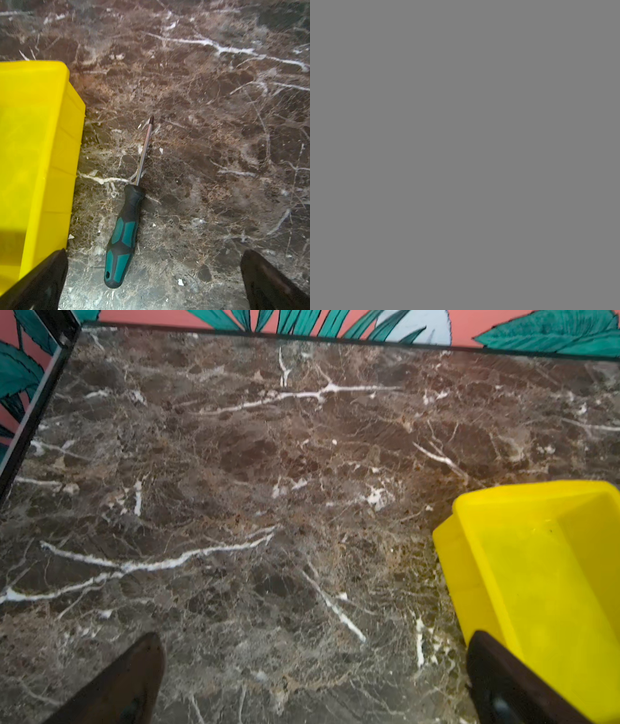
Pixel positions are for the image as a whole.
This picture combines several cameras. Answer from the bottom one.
how far is the hand from the bin at pixel (x=524, y=496) at the finger tips
(in centimeters)
~28.6 centimeters.

